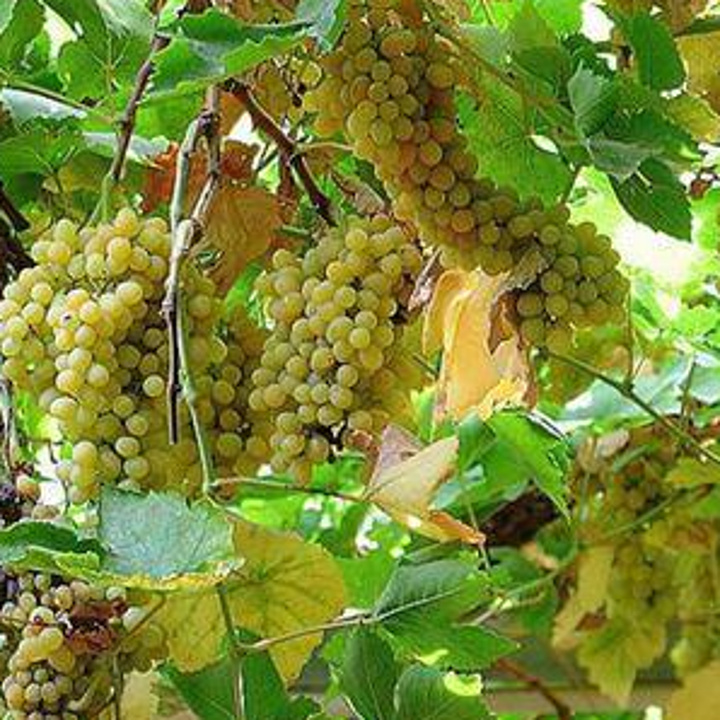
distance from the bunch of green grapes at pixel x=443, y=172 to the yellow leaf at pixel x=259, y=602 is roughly 1 ft
